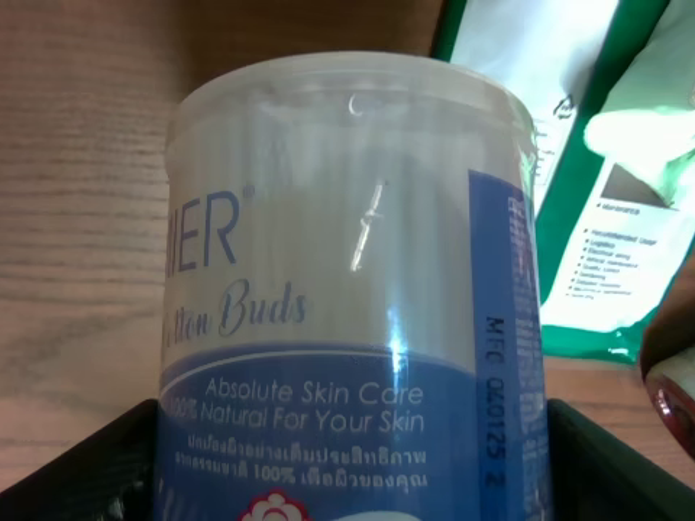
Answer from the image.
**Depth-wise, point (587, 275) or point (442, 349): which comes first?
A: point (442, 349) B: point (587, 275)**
A

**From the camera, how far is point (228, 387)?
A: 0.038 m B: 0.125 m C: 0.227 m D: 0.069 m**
D

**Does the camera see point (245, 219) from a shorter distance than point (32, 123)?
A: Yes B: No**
A

